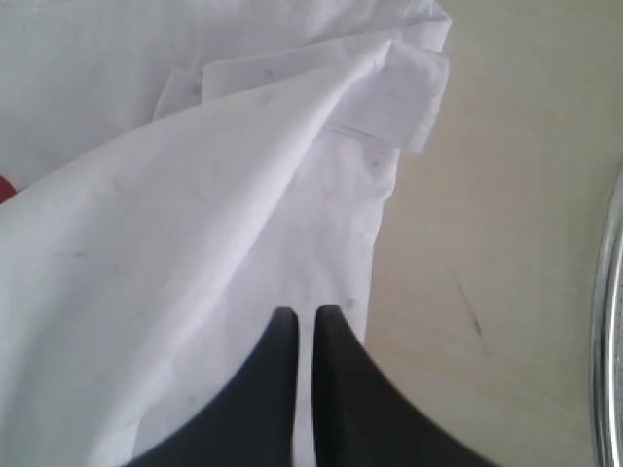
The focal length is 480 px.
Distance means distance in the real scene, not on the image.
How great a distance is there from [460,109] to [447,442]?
0.637 ft

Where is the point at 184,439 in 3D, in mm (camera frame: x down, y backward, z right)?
(30, -64, -17)

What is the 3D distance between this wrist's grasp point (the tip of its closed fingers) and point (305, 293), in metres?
0.119

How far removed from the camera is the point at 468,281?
23.1cm

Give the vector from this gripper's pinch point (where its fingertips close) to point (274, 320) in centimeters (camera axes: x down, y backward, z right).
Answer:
(-0.8, 1.4, -0.7)

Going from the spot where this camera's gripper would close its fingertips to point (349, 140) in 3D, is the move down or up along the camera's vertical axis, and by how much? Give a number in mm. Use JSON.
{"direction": "up", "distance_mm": 68}

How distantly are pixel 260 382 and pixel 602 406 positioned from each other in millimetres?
147

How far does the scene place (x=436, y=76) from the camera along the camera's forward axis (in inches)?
9.22

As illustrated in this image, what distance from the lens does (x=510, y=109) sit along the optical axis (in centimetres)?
23.1

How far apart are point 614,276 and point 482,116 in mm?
99

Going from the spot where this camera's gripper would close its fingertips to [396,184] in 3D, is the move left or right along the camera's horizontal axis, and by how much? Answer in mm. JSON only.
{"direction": "right", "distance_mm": 43}

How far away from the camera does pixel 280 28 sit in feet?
0.800

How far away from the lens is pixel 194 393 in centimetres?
24.3

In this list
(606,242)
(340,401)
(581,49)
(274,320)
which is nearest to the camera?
(340,401)

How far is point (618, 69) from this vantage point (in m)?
0.225

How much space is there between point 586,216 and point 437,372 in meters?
0.101

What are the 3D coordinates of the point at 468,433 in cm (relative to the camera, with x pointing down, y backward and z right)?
(10.4, -22.9, 7.5)

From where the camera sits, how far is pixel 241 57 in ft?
0.805

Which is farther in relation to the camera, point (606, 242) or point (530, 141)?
point (530, 141)

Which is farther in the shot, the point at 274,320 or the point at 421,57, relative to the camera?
the point at 421,57

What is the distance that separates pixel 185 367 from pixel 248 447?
7.65 inches

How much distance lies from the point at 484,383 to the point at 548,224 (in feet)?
0.267

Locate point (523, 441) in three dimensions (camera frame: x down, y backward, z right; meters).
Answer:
(0.107, -0.226, 0.100)

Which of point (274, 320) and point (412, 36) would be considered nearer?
point (274, 320)

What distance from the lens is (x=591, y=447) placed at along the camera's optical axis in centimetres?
22.3

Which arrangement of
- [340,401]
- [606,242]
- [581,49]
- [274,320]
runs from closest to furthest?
[340,401], [274,320], [606,242], [581,49]

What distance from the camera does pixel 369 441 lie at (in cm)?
6.5
